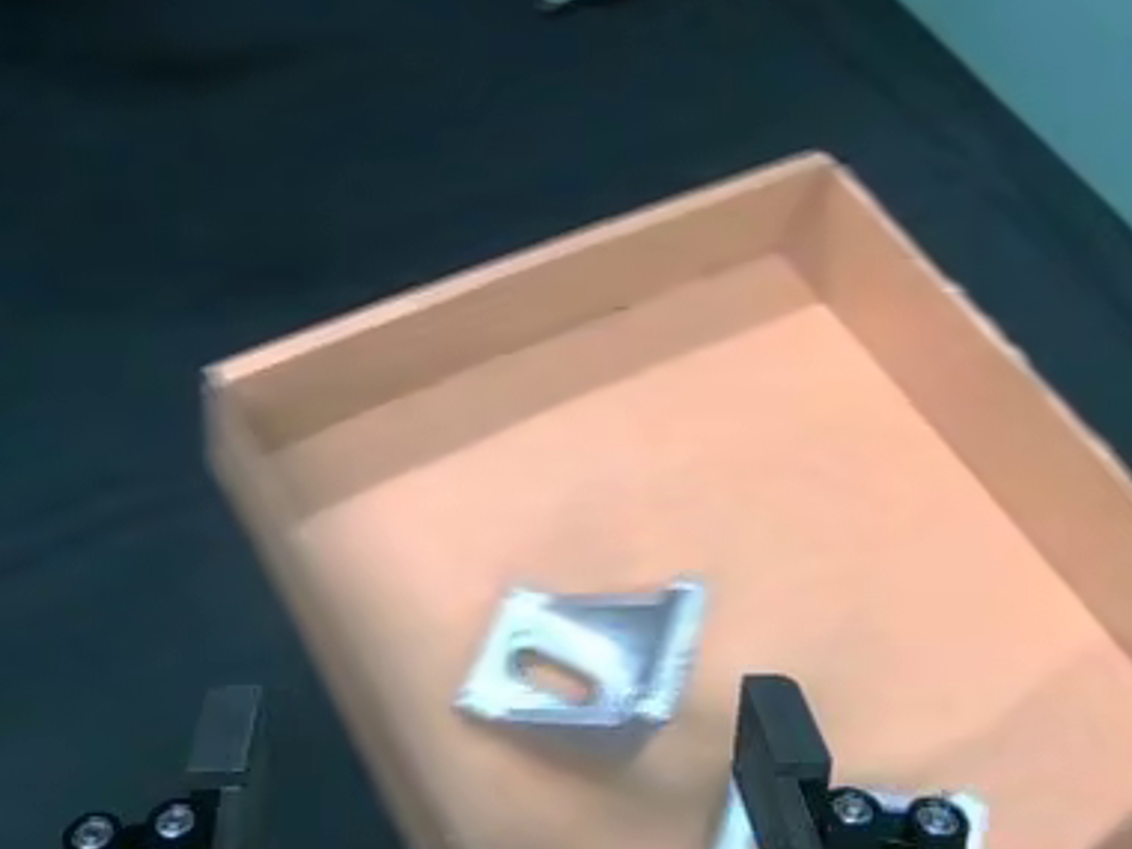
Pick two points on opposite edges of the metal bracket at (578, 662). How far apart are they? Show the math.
True size ≈ 3.3 cm
Edge pixels: (565, 733), (591, 596)
Apparent size = √((591 - 565)² + (733 - 596)²) = 139 px
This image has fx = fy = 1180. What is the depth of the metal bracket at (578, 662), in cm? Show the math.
Distance from the camera = focal length · true size / apparent size = 1180 · 3.3 / 139 = 28.0 cm
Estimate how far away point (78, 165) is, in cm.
35.8
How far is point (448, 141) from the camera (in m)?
0.390
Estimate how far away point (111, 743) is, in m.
0.261
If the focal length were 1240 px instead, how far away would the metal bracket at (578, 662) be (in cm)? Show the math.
Distance from the camera = focal length · true size / apparent size = 1240 · 3.3 / 139 = 29.4 cm
